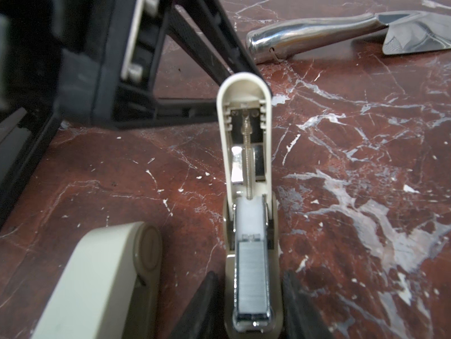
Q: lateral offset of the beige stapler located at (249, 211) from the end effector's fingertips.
Right 2 millimeters
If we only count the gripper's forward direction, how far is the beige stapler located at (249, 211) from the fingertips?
17 millimeters
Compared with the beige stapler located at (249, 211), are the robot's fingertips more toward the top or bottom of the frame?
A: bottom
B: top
A
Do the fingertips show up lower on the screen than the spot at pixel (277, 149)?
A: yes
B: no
A
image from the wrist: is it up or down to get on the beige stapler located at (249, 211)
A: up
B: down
A
